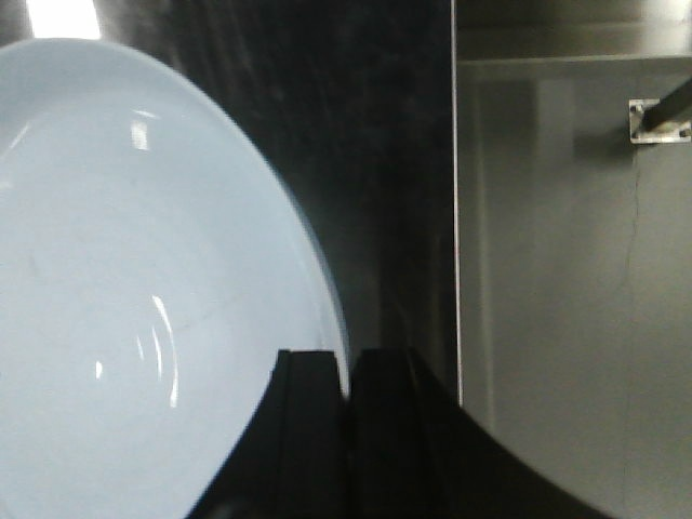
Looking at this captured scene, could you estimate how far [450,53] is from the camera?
0.219 m

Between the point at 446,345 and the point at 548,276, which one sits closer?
the point at 446,345

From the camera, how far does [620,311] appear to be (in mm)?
1006

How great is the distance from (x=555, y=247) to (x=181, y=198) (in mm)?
960

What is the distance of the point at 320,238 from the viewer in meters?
0.216

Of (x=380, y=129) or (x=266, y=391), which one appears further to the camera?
(x=380, y=129)

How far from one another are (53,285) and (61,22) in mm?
131

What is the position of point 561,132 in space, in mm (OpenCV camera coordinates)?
(405, -204, 1009)

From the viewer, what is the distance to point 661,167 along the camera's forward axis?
99.8 centimetres

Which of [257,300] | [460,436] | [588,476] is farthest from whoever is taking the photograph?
[588,476]

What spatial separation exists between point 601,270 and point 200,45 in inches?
37.86

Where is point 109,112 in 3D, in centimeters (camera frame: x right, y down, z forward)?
(-7.0, -3.8, 16.0)

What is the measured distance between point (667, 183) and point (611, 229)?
130 millimetres

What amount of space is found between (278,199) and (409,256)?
0.250 ft

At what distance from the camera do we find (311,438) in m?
0.087

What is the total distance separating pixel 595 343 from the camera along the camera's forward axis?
3.303ft

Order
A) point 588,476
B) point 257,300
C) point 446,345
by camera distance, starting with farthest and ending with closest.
point 588,476
point 446,345
point 257,300

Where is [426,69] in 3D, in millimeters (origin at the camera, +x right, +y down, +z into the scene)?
(33, -69, 217)

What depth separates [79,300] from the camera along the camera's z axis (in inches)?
6.80

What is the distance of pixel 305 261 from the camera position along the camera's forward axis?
153 millimetres

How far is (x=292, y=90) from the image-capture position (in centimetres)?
22.2

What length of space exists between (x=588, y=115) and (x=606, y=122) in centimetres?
3.6

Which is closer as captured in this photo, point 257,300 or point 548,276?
point 257,300
